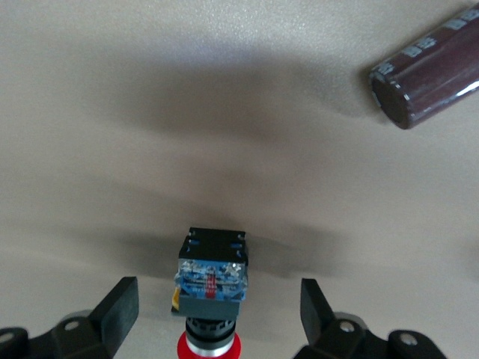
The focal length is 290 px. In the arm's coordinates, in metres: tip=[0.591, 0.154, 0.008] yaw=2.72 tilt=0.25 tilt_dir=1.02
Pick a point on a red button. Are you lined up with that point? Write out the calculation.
Red button: pixel (211, 287)
Going straight down, the gripper lands at: (222, 286)
Error right in the image ≈ -0.003 m
Error up in the image ≈ 0.012 m
Image right, in the arm's axes = (cos(yaw), sin(yaw)) = (cos(2.72), sin(2.72)) = (-0.912, 0.409)
Image up, in the arm's axes = (-sin(yaw), cos(yaw)) = (-0.409, -0.912)
Move = error right × image right + error up × image up = -0.003 × (-0.912, 0.409) + 0.012 × (-0.409, -0.912) = (-0.002, -0.012) m
New position = tip + move = (0.591, 0.154) + (-0.002, -0.012) = (0.589, 0.142) m
Length of the move = √((-0.002)² + (-0.012)²) = 0.012 m
Lined up (within 0.02 m)? 0.012 < 0.02, so yes
